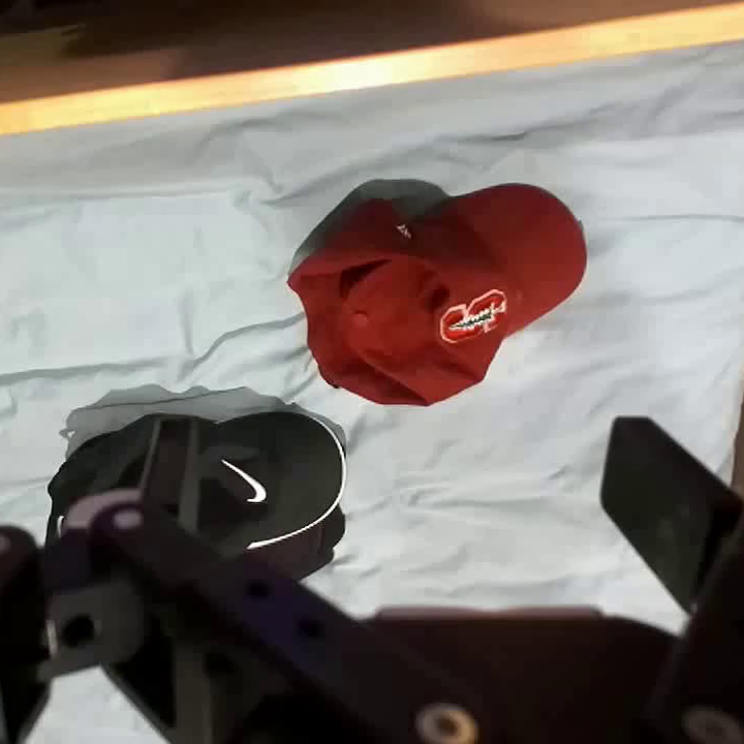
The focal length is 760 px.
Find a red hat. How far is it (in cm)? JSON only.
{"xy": [422, 287], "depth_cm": 58.6}
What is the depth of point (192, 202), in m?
0.64
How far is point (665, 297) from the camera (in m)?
0.65
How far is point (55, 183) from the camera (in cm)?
62.7
